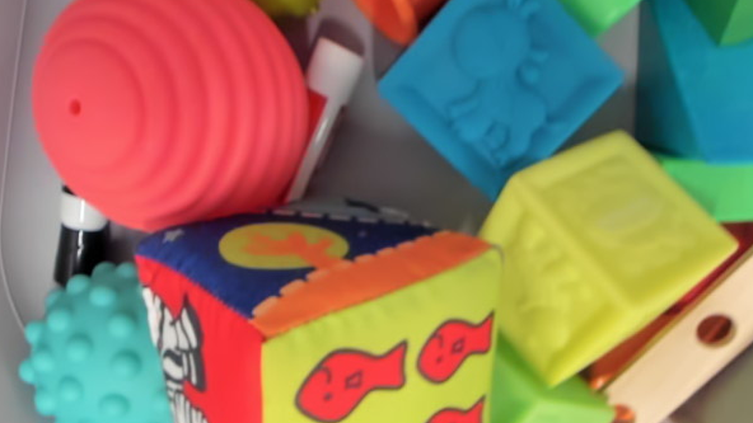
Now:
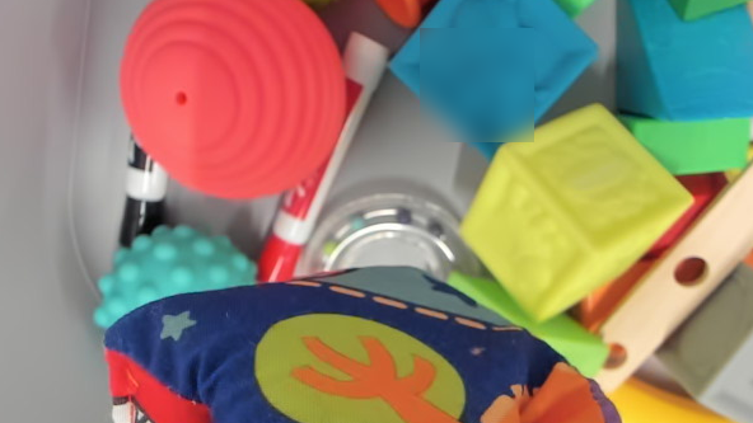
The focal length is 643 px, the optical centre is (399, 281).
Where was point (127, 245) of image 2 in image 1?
[62, 285]
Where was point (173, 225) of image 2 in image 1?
[117, 262]
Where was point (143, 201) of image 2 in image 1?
[80, 231]
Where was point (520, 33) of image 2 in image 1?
[534, 54]
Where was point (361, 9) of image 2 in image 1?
[345, 24]
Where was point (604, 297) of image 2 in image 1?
[616, 354]
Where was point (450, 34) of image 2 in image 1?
[451, 52]
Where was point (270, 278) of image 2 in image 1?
hidden
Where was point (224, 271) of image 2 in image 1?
hidden
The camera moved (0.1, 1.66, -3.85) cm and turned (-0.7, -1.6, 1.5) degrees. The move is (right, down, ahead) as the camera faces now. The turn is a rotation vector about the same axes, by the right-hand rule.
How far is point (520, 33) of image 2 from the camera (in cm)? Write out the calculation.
Same point in image 1: (534, 54)
Lens distortion: small
Corrected for the turn = (534, 54) rotated by (0.7, 1.6, -1.5) degrees = (547, 40)
Shift in x = 547 - 520 = 27 px
Pixels from centre = 547 - 399 = 148 px
Depth = (focal length × move right - pixels from centre × move ahead) / shift = (643 × 0.1 - 148 × (-3.85)) / 27 = (64.3 - (-569.8)) / 27 = 634.1 / 27 = 23.5 cm
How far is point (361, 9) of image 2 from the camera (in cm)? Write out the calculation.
Same point in image 1: (345, 24)
Lens distortion: small
Corrected for the turn = (345, 24) rotated by (0.7, 1.6, -1.5) degrees = (356, 17)
Shift in y = 17 - 9 = 8 px, too small to triangulate
Depth by eye ≈ 27.3 cm
